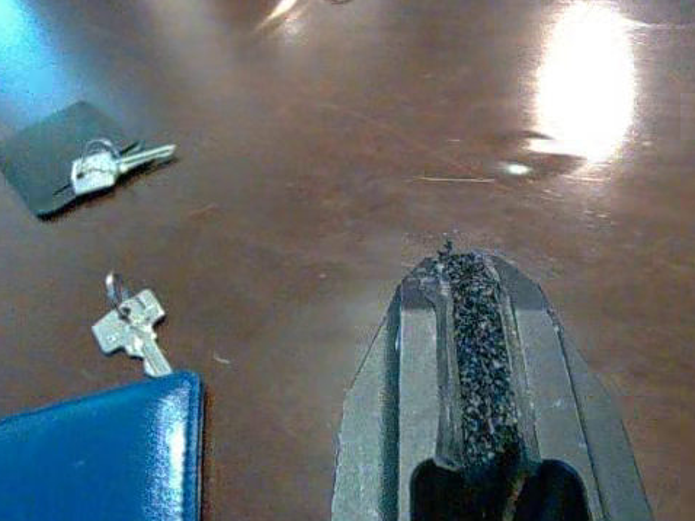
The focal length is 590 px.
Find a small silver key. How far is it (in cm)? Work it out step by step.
Location: (125, 329)
Opposite edges: (126, 351), (153, 294)
Size in the image = √((153 − 126)² + (351 − 294)²) = 63 px
Real size ≈ 2.2 cm
Depth = focal length × real size / size in the image = 590 × 2.2 / 63 = 20.6 cm
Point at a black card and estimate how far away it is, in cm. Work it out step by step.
Location: (34, 159)
Opposite edges: (15, 187), (105, 116)
Size in the image = √((105 − 15)² + (187 − 116)²) = 115 px
Real size ≈ 6.0 cm
Depth = focal length × real size / size in the image = 590 × 6.0 / 115 = 30.8 cm
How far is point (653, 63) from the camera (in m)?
0.275
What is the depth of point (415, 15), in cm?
35.5
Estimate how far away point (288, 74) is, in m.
0.326
